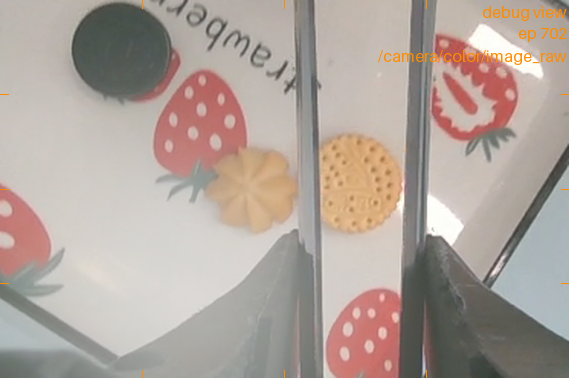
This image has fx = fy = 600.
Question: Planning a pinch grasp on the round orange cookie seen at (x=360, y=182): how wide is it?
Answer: Roughly 0.039 m.

